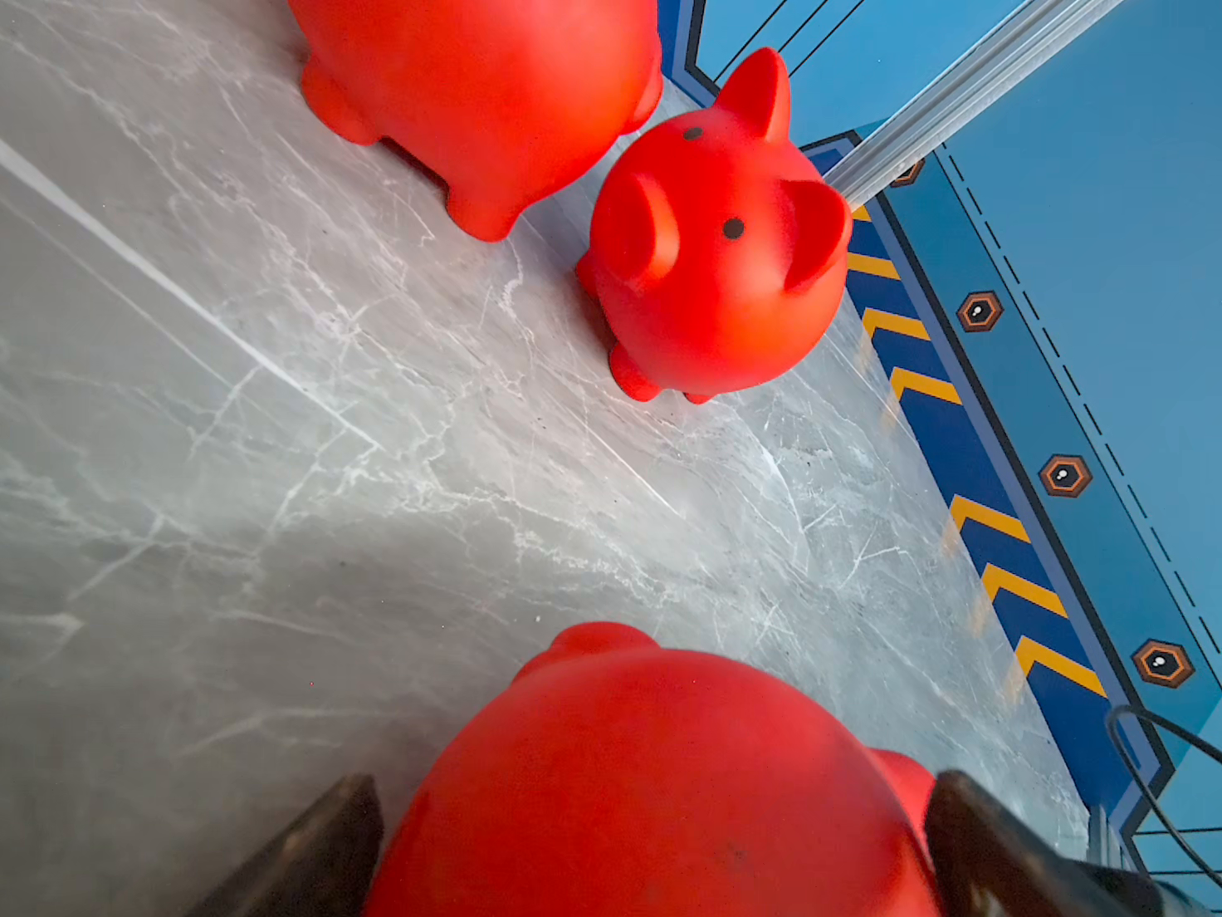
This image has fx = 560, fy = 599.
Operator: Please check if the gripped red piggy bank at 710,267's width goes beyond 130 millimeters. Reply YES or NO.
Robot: NO
